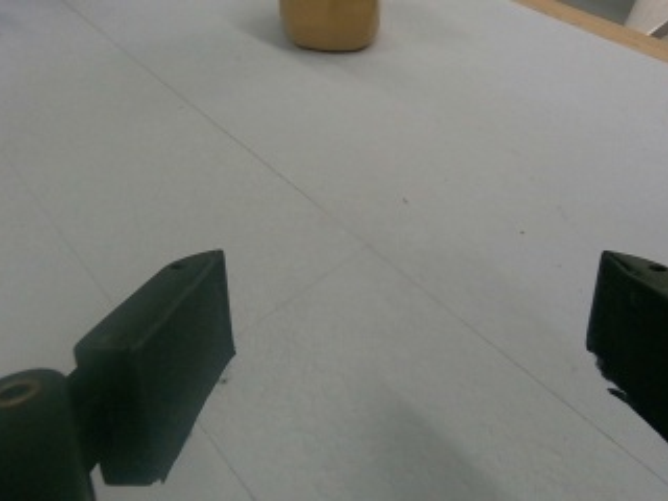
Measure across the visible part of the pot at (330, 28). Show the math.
Actual size ≈ 6.3 cm
Edges: (284, 26), (378, 26)
Size in pixels = 378 - 284 = 94 px
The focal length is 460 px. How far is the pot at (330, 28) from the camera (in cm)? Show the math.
Distance = focal length × actual size / size in pixels = 460 × 6.3 / 94 = 30.8 cm
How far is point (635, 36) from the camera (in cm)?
41.2
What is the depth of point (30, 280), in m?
0.173
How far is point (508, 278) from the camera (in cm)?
19.0
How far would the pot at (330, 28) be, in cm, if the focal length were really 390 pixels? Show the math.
Distance = focal length × actual size / size in pixels = 390 × 6.3 / 94 = 26.1 cm
